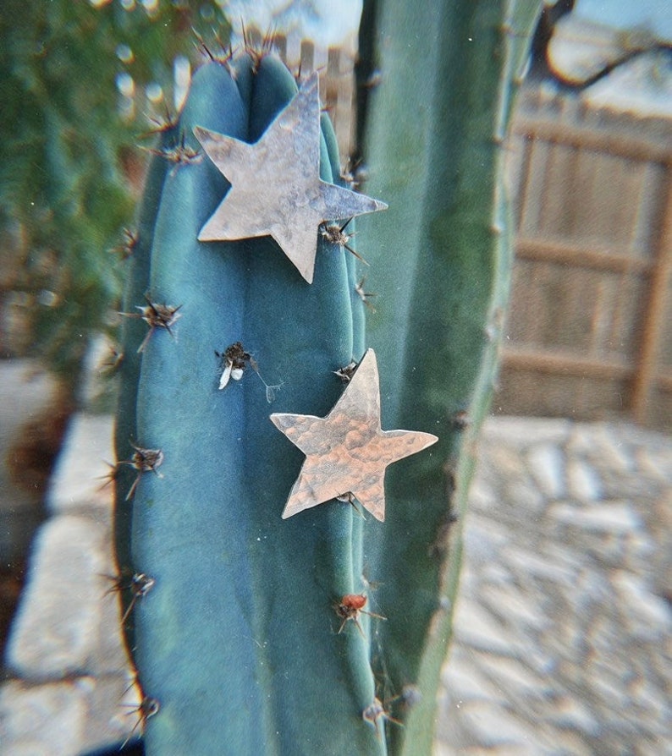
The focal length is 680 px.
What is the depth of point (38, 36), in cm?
74.2
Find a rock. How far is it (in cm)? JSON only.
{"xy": [61, 601], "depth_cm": 89.7}
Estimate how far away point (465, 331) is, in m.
0.786
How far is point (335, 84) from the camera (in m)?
0.824
